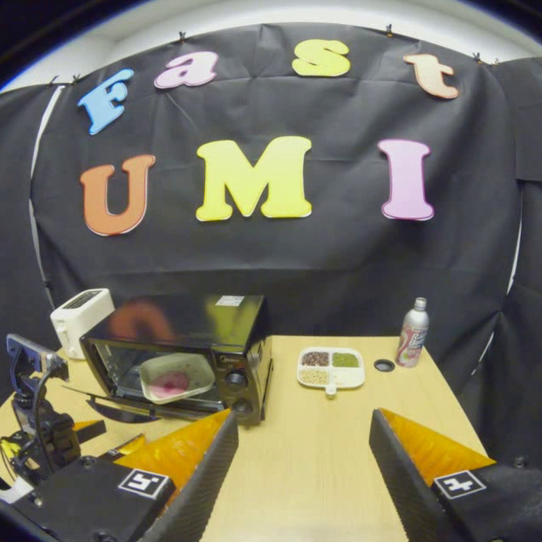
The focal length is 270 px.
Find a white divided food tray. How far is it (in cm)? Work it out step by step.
Pixel: (323, 375)
Opposite edges: (296, 370), (364, 370)
Size in pixels = 364 - 296 = 68 px
Physical size ≈ 15.5 cm
Depth = focal length · physical size / size in pixels = 270 · 15.5 / 68 = 61.5 cm
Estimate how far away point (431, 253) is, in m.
0.764
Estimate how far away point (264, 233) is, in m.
0.756
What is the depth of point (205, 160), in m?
0.662
